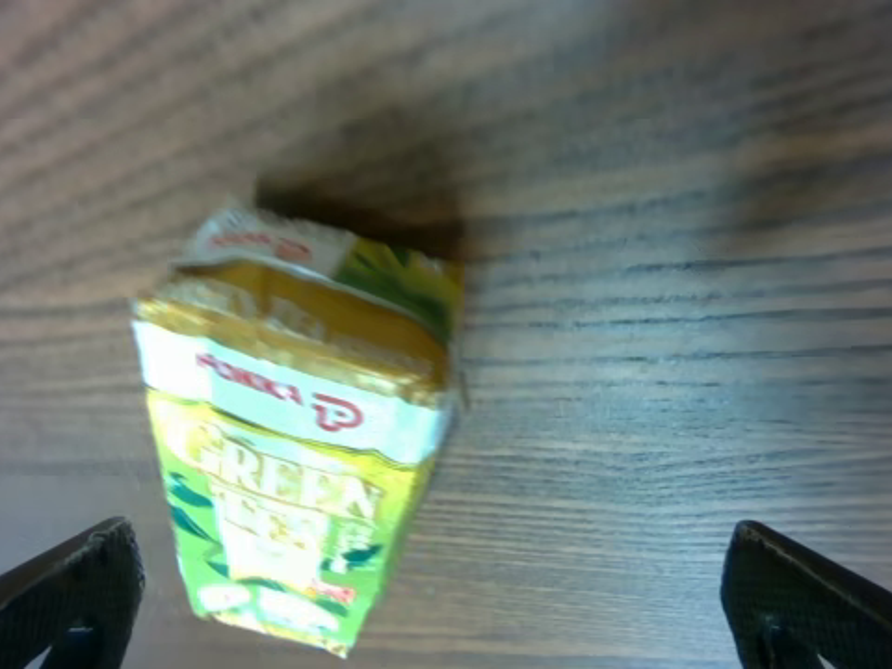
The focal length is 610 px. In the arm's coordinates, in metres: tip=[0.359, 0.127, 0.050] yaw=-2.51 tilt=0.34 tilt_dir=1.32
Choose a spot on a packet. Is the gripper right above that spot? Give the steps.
Packet: at (296, 322)
Going straight down, the gripper lands at: (498, 337)
Error right in the picture ≈ -0.028 m
Error up in the picture ≈ 0.026 m
Picture right, in the arm's axes = (cos(yaw), sin(yaw)) = (cos(-2.51), sin(-2.51)) = (-0.807, -0.590)
Picture up, in the arm's axes = (-sin(yaw), cos(yaw)) = (0.590, -0.807)
Move = error right · picture right + error up · picture up = -0.028 · (-0.807, -0.590) + 0.026 · (0.590, -0.807) = (0.038, -0.004) m
Target = tip + move = (0.359, 0.127) + (0.038, -0.004) = (0.397, 0.123) m
Distance to move = √(0.038² + (-0.004)²) = 0.038 m
Lined up (within 0.02 m)? 0.038 ≥ 0.02, so no
